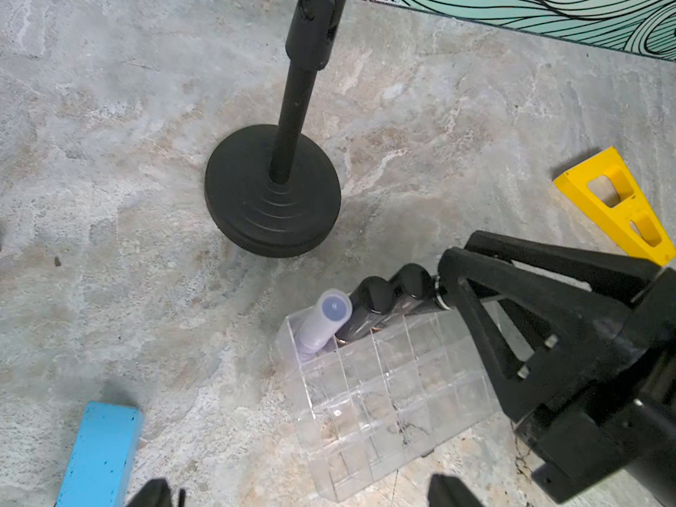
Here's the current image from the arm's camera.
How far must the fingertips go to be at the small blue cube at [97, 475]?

16.1 cm

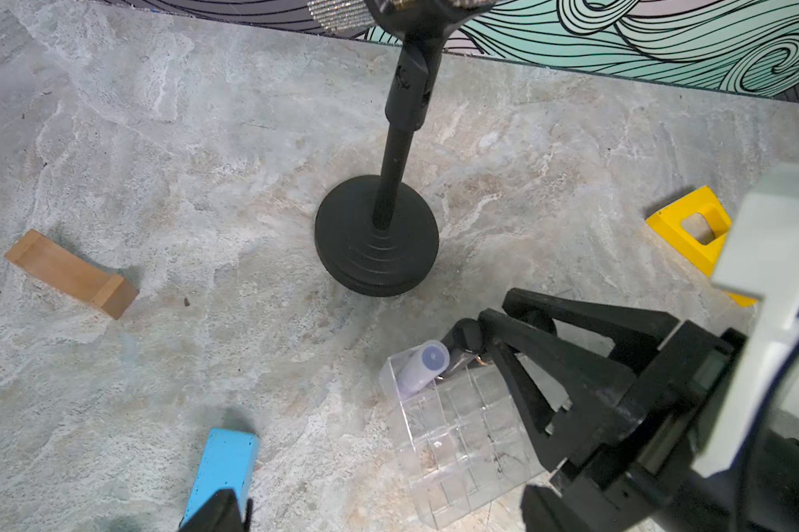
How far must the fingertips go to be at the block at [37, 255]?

30.1 cm

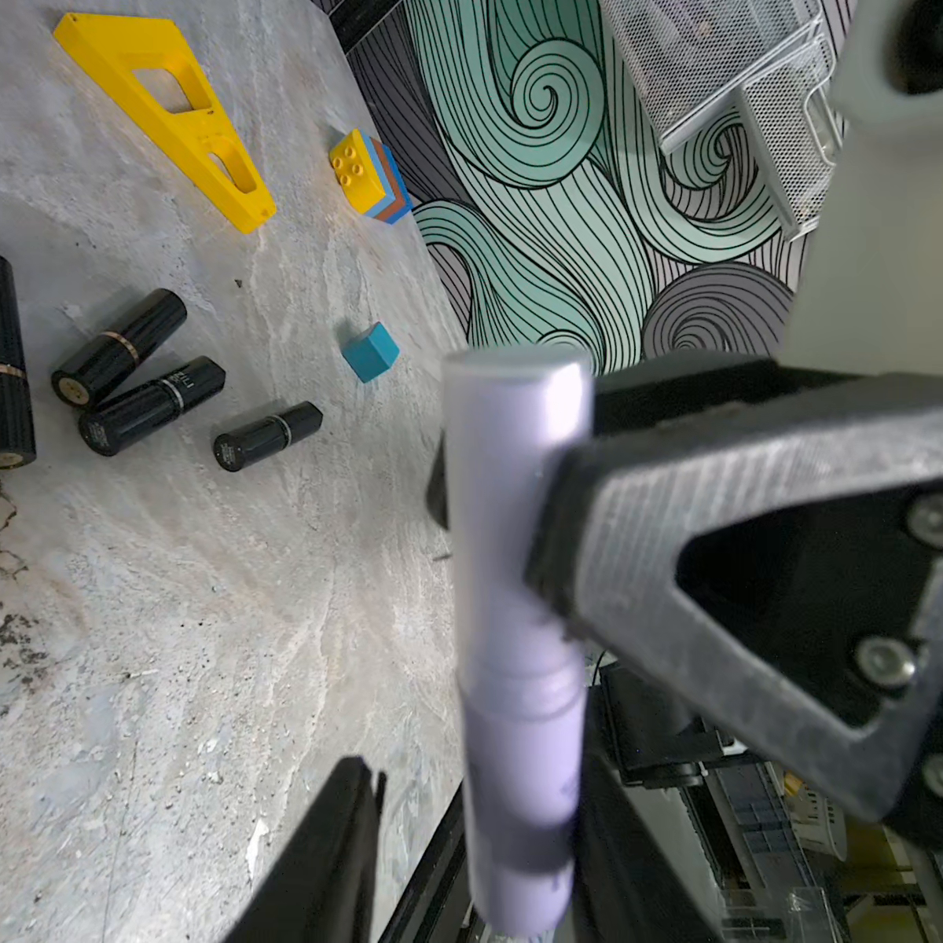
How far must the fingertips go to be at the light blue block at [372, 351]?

36.6 cm

